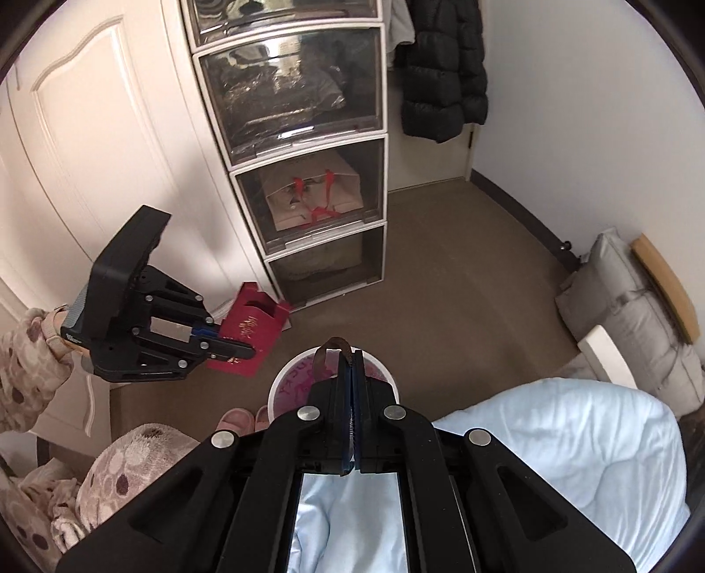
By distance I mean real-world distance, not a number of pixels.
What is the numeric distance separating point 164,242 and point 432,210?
1189 mm

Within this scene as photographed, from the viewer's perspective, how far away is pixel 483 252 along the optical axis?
3.607ft

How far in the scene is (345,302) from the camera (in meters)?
0.963

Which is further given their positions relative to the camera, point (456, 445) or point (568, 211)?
point (568, 211)

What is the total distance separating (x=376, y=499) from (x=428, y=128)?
1.097m

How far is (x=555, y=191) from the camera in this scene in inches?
34.57

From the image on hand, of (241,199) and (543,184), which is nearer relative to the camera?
(241,199)

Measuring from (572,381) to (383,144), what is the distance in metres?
0.628

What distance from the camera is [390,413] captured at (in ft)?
0.250

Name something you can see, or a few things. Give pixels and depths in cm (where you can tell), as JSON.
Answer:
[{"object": "dark red paper bag", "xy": [249, 329]}, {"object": "white trash bin", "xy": [384, 368]}, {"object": "drawer tower", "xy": [309, 176], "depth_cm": 66.3}]

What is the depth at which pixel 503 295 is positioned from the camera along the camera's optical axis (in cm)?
96.3

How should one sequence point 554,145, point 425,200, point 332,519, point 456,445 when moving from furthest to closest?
point 425,200 → point 554,145 → point 332,519 → point 456,445

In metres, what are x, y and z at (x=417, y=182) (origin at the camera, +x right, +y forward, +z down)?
(0.377, 1.355, -0.606)

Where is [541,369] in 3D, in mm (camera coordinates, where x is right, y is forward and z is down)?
(679, 758, 259)

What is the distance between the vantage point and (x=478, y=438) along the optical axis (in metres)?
0.063

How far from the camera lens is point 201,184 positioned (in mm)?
473

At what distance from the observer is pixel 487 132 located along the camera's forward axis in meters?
1.101

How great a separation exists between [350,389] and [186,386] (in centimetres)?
90.9
